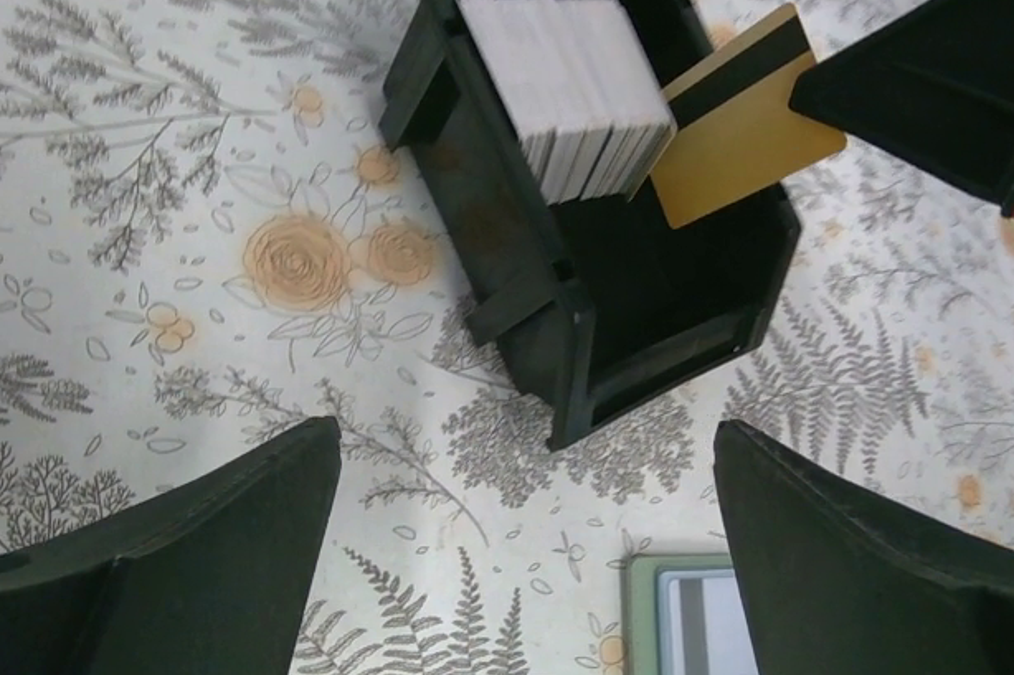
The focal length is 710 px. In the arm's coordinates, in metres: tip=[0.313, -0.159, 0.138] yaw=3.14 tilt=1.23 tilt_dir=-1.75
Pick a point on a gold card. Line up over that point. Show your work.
Gold card: at (747, 141)
Spot straight below the gripper: (375, 490)
Offset right in the picture ≈ 0.105 m
Offset up in the picture ≈ 0.122 m
Picture right, in the arm's axes = (cos(yaw), sin(yaw)) = (cos(3.14), sin(3.14)) = (-1.000, 0.002)
Picture up, in the arm's axes = (-sin(yaw), cos(yaw)) = (-0.002, -1.000)
Move = offset right × picture right + offset up × picture up = 0.105 × (-1.000, 0.002) + 0.122 × (-0.002, -1.000) = (-0.105, -0.122) m
New position = tip + move = (0.313, -0.159) + (-0.105, -0.122) = (0.208, -0.281) m
Length of the move = √((-0.105)² + (-0.122)²) = 0.161 m
Lined up to begin with (within 0.02 m)? 0.161 ≥ 0.02, so no
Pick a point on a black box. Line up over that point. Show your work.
Black box: at (625, 301)
Spot straight below the gripper: (375, 490)
Offset right in the picture ≈ 0.110 m
Offset up in the picture ≈ 0.092 m
Picture right, in the arm's axes = (cos(yaw), sin(yaw)) = (cos(3.14), sin(3.14)) = (-1.000, 0.002)
Picture up, in the arm's axes = (-sin(yaw), cos(yaw)) = (-0.002, -1.000)
Move = offset right × picture right + offset up × picture up = 0.110 × (-1.000, 0.002) + 0.092 × (-0.002, -1.000) = (-0.110, -0.092) m
New position = tip + move = (0.313, -0.159) + (-0.110, -0.092) = (0.203, -0.251) m
Length of the move = √((-0.110)² + (-0.092)²) = 0.143 m
Lined up to begin with (within 0.02 m)? 0.143 ≥ 0.02, so no
